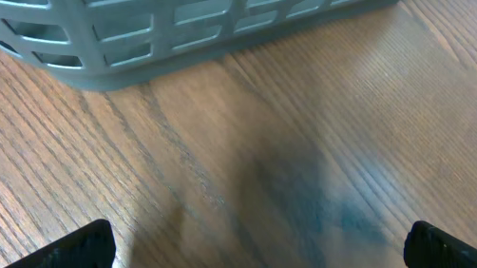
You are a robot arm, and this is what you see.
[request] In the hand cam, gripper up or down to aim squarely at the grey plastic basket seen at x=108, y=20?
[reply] up
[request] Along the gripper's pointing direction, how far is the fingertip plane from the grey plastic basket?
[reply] 5.5 centimetres
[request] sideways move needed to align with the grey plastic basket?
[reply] left: 5.7 centimetres
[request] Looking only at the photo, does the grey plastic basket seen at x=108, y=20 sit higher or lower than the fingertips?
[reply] higher
